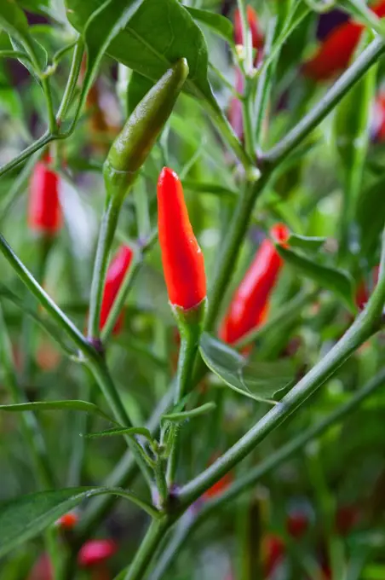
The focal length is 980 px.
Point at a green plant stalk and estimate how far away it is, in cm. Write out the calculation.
Location: (184, 376)
Opposite edges: (169, 487), (199, 304)
Apparent span = √((199 - 169)² + (487 - 304)²) = 185 px
Actual span ≈ 4.1 cm
Depth = focal length × actual span / apparent span = 980 × 4.1 / 185 = 21.7 cm
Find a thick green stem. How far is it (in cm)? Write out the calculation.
Location: (102, 264)
Opposite edges: (90, 339), (114, 198)
Apparent span = √((114 - 90)² + (339 - 198)²) = 143 px
Actual span ≈ 3.2 cm
Depth = focal length × actual span / apparent span = 980 × 3.2 / 143 = 21.9 cm
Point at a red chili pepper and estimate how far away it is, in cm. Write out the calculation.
Location: (178, 246)
Opposite edges: (164, 167), (190, 307)
Apparent span = √((190 - 164)² + (307 - 167)²) = 142 px
Actual span ≈ 3.0 cm
Depth = focal length × actual span / apparent span = 980 × 3.0 / 142 = 20.7 cm
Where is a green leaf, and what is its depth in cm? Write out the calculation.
Location: (245, 370)
Opposite edges: (199, 349), (284, 387)
Apparent span = √((284 - 199)² + (387 - 349)²) = 93 px
Actual span ≈ 2.1 cm
Depth = focal length × actual span / apparent span = 980 × 2.1 / 93 = 22.1 cm
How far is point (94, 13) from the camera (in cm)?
18.3
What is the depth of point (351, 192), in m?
0.287
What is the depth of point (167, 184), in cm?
19.9
